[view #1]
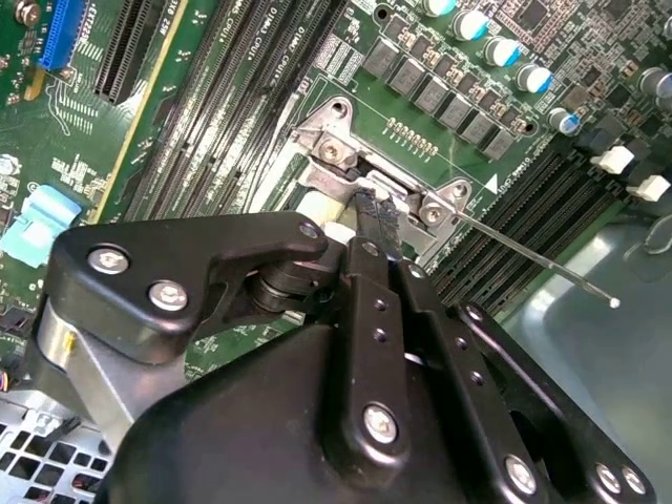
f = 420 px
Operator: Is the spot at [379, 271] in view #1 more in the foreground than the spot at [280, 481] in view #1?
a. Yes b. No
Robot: b.
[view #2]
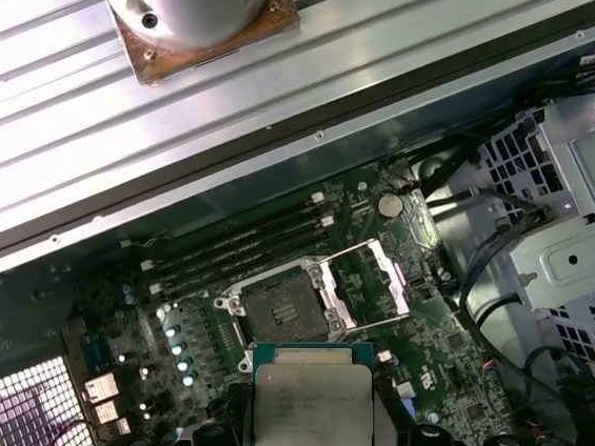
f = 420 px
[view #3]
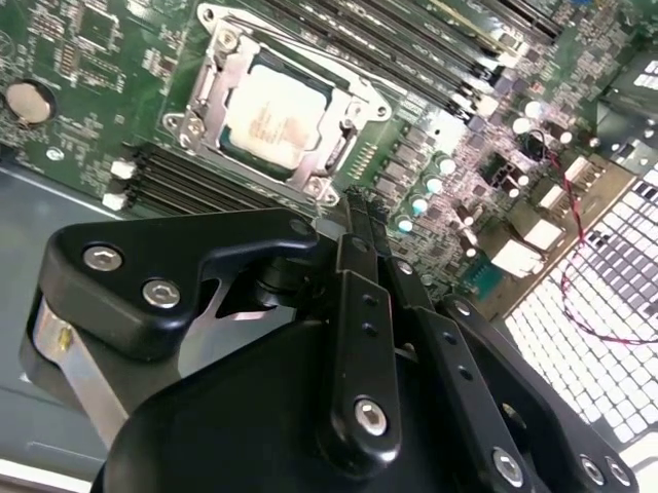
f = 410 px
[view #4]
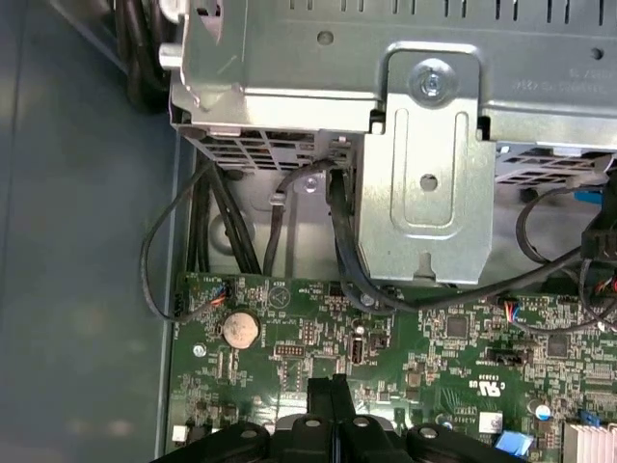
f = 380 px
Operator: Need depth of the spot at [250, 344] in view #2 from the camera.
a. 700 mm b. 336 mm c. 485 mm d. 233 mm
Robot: b.
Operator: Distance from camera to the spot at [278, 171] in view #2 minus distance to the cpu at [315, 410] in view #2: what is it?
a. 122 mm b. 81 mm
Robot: a.
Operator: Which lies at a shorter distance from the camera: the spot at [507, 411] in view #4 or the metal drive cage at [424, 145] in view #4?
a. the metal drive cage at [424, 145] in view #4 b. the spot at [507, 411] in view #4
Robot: a.
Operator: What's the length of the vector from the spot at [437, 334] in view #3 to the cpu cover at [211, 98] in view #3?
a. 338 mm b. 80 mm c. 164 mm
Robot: c.
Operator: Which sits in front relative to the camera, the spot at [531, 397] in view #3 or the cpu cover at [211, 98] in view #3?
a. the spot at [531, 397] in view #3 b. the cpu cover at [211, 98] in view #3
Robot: a.
